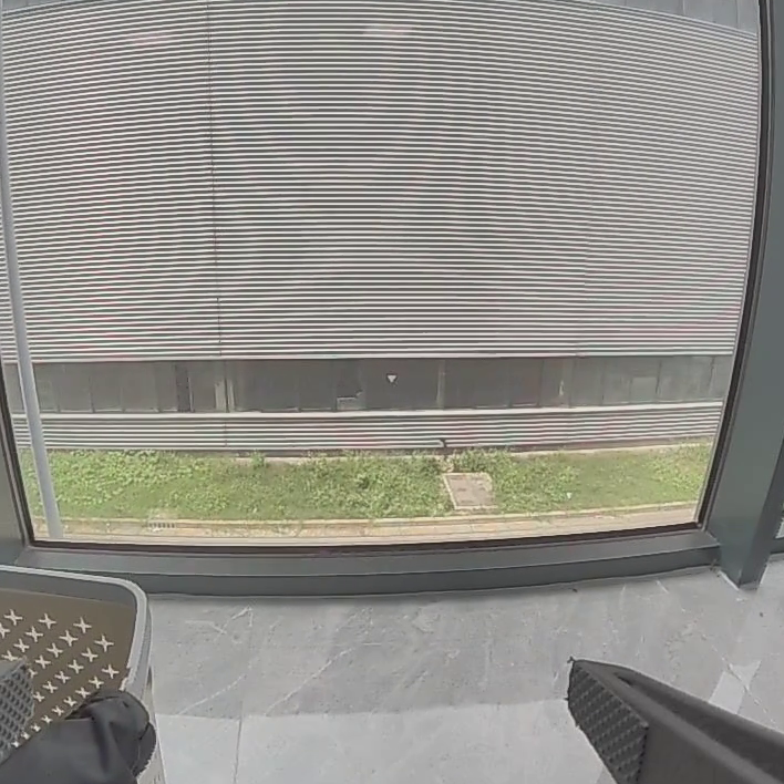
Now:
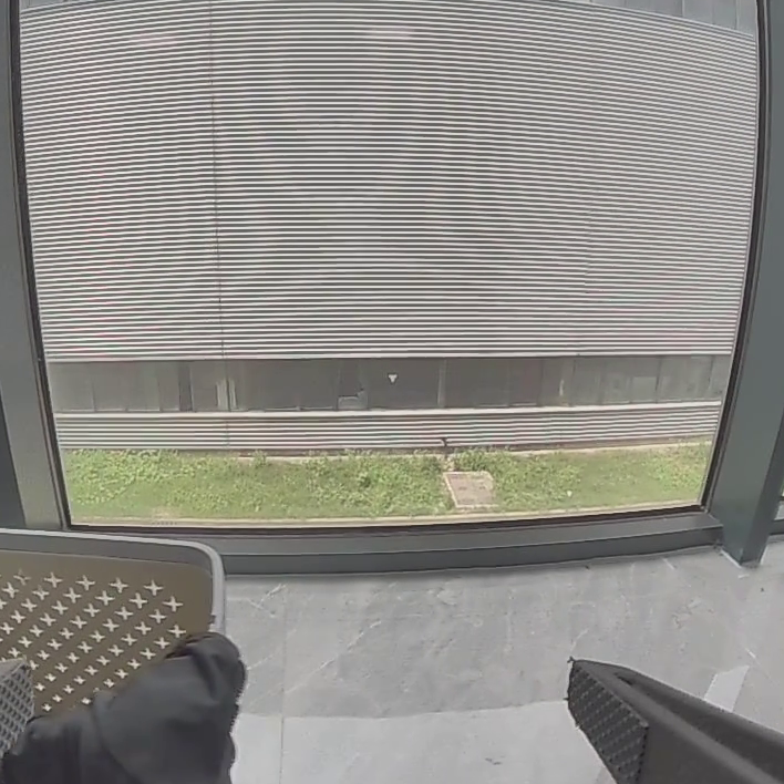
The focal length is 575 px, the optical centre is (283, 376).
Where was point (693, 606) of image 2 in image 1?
[687, 632]
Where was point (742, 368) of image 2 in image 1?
[743, 376]
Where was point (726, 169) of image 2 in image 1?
[727, 165]
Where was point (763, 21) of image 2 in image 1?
[767, 19]
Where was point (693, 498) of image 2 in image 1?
[691, 512]
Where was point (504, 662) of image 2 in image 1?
[479, 697]
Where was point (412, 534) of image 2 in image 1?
[394, 554]
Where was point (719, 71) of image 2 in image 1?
[718, 60]
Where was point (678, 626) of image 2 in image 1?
[670, 656]
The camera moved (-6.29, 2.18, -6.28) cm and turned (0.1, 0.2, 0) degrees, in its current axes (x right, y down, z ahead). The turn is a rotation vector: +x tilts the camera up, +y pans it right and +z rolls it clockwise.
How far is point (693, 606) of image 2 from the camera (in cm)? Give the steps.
Match in image 1: (687, 632)
Lens distortion: too large to triangulate
Depth: about 89.8 cm
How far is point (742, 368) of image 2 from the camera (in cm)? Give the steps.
Match in image 1: (743, 376)
Lens distortion: too large to triangulate
Depth: about 101.0 cm
